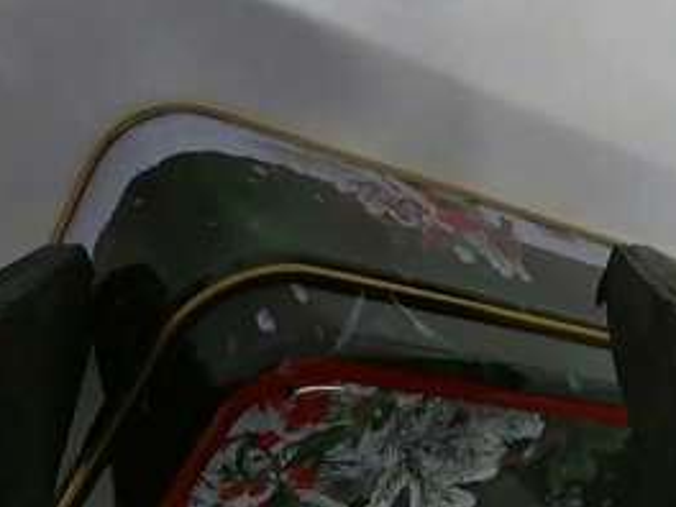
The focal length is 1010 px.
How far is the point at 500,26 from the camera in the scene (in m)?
0.177

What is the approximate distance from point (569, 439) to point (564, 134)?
2.77 inches

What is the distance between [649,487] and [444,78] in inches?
3.16

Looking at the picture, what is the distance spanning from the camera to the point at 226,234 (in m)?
0.133

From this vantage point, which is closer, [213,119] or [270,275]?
[270,275]

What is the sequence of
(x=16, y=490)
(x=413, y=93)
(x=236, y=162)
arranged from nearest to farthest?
1. (x=16, y=490)
2. (x=236, y=162)
3. (x=413, y=93)

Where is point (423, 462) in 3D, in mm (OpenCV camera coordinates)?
(12, 29, 142)

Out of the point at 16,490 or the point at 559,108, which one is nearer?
the point at 16,490

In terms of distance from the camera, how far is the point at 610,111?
0.201 metres

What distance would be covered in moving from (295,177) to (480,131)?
0.052m

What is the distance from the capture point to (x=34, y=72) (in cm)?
14.9

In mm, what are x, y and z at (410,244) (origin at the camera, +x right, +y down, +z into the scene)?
(11, -2, 153)

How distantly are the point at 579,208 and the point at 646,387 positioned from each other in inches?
3.37

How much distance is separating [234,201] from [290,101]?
0.120ft

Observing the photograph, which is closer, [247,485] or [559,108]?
[247,485]

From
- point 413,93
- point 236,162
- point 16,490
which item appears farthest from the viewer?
point 413,93

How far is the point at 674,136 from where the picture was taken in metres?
0.213

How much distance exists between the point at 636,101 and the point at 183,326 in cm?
11.8

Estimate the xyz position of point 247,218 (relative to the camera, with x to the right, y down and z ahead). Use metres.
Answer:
(-0.012, -0.005, 0.135)

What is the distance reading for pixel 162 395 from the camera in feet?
0.414

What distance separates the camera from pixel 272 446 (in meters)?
0.128

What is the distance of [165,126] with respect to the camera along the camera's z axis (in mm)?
160

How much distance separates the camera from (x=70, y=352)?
14.4cm
